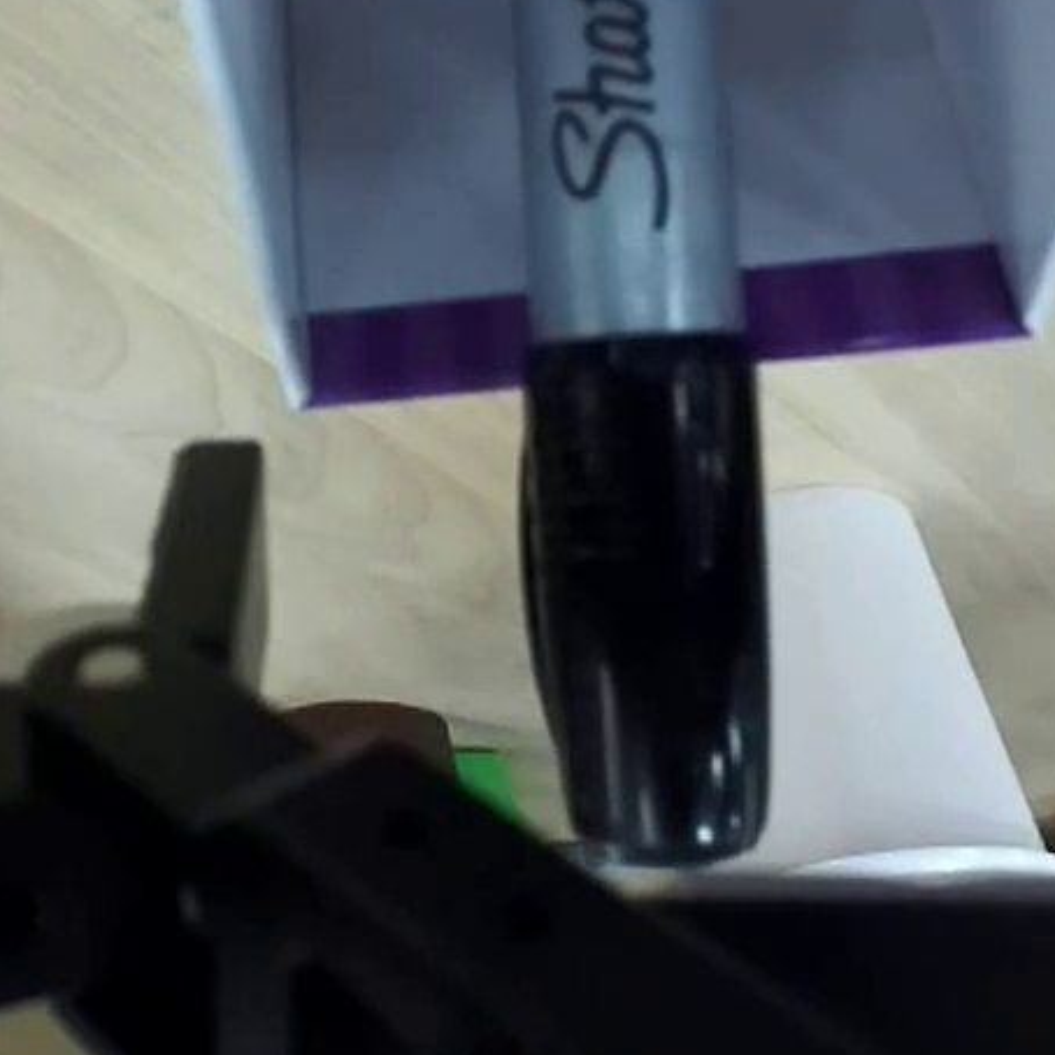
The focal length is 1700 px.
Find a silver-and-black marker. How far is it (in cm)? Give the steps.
Pixel: (642, 412)
Edge pixels: (533, 331), (742, 323)
Size in pixels = √((742 - 533)² + (331 - 323)²) = 209 px
Real size ≈ 2.0 cm
Depth = focal length · real size / size in pixels = 1700 · 2.0 / 209 = 16.3 cm
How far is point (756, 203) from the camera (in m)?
0.200
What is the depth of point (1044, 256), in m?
0.172
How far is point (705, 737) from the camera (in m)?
0.156
